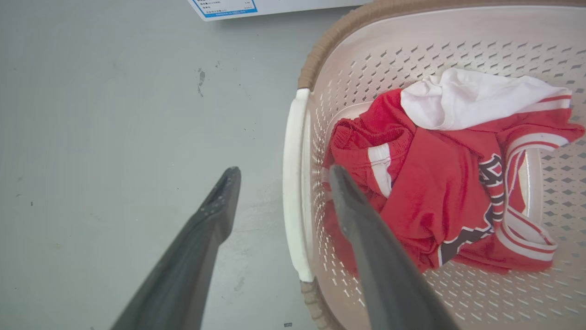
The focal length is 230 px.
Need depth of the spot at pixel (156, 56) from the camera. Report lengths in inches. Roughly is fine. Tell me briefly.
13 in, roughly.
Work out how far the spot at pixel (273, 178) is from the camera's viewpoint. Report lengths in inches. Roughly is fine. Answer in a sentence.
It's roughly 12 in from the lens.
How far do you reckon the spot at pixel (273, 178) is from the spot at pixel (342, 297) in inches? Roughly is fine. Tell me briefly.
About 6 in apart.
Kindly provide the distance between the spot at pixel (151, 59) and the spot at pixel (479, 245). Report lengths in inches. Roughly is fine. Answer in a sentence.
My estimate is 19 in.
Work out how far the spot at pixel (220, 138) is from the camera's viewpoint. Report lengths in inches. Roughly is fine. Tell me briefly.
About 13 in.
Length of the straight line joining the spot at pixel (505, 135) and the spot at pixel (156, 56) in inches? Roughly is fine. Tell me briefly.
About 18 in, straight-line.
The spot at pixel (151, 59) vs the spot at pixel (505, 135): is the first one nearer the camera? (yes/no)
No.
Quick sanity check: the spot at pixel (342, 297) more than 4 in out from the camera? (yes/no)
Yes.
